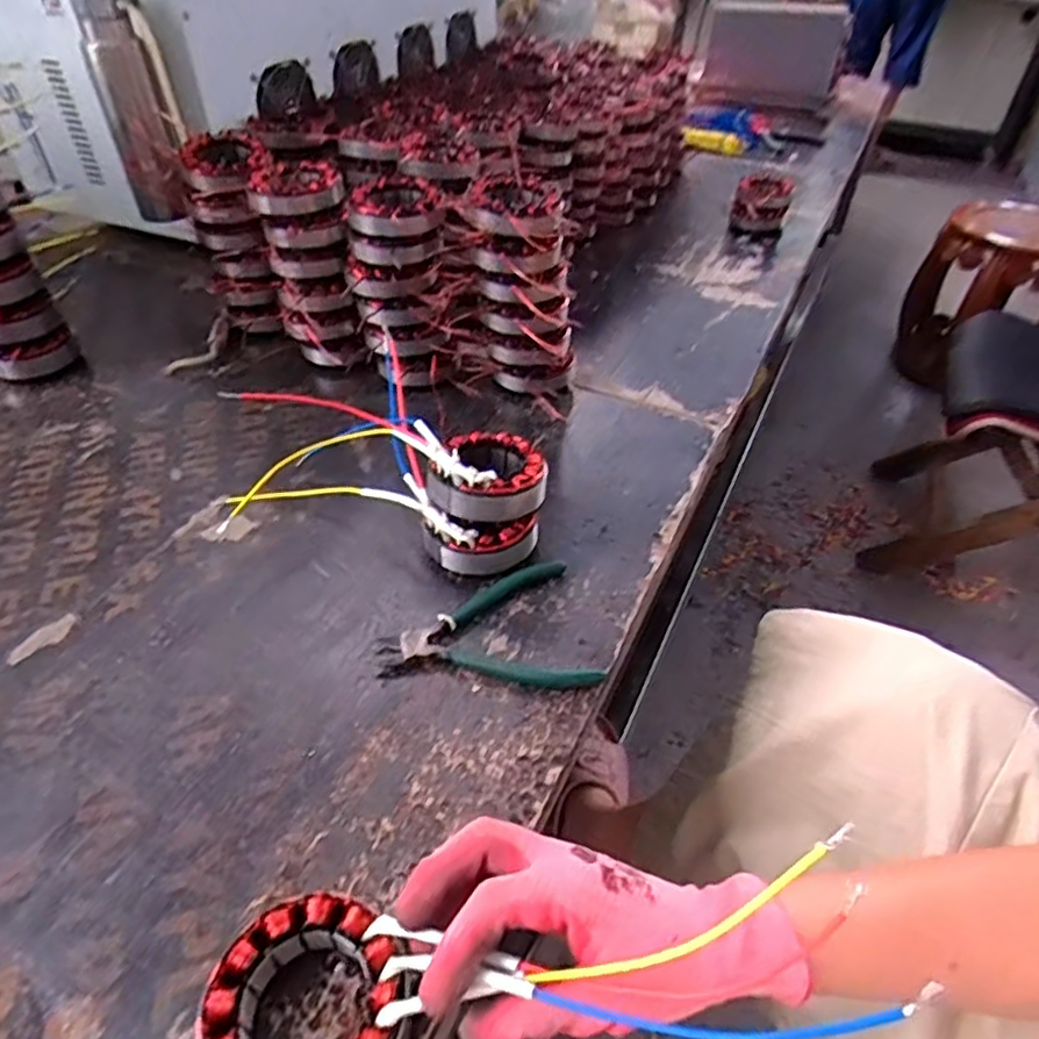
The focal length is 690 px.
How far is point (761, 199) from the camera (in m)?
1.04
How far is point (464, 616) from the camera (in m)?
0.48
